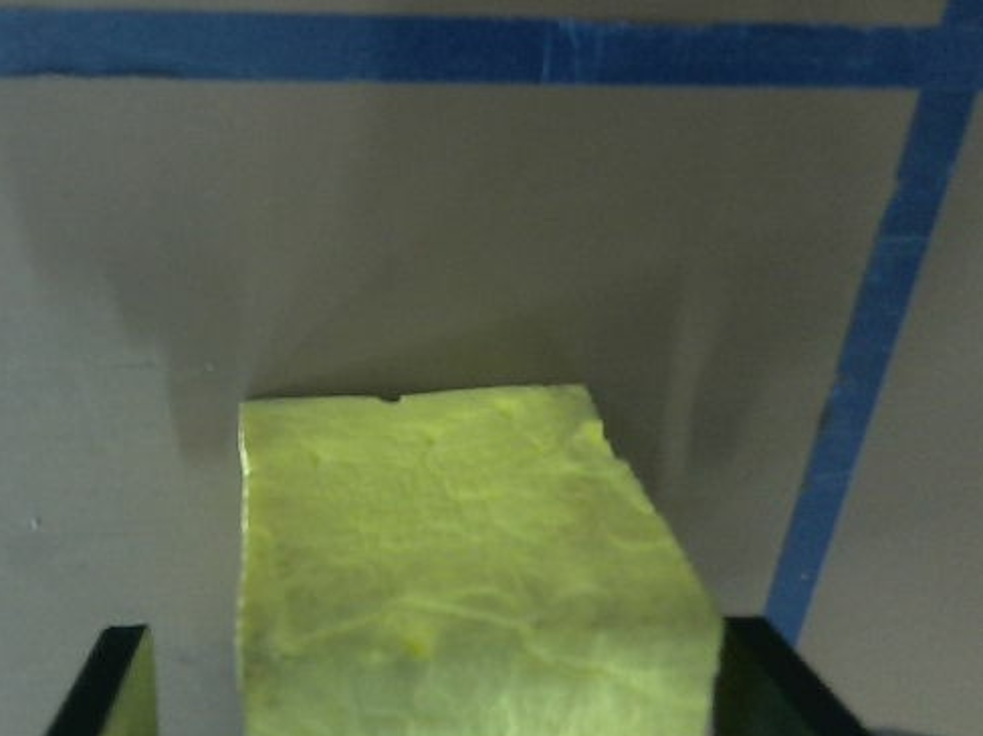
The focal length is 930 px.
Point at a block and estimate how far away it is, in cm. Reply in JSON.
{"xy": [463, 599], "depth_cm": 12.0}
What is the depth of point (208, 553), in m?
0.178
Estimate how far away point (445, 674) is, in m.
0.115
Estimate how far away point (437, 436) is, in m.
0.153
